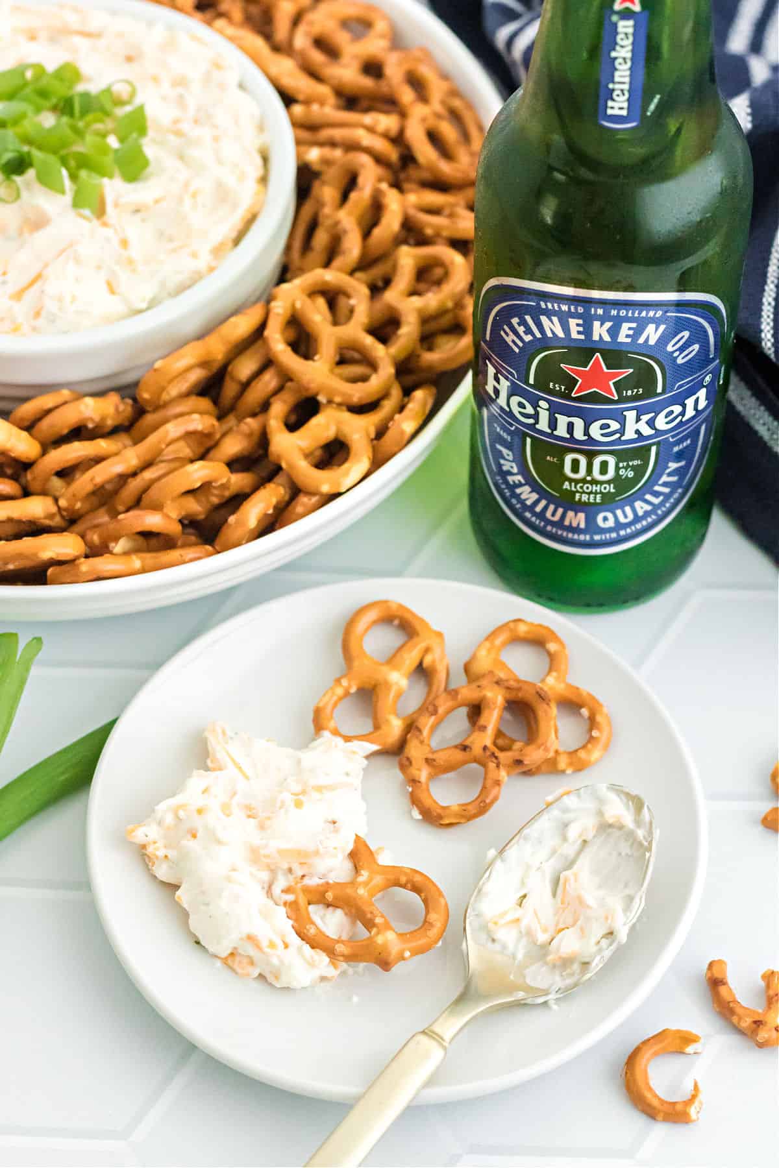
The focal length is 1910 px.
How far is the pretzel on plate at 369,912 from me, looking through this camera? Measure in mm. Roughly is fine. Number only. 394
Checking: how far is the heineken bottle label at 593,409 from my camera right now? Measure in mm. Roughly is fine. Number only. 419
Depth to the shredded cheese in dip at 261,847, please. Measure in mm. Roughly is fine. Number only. 398
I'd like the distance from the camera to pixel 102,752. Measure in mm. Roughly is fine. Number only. 424
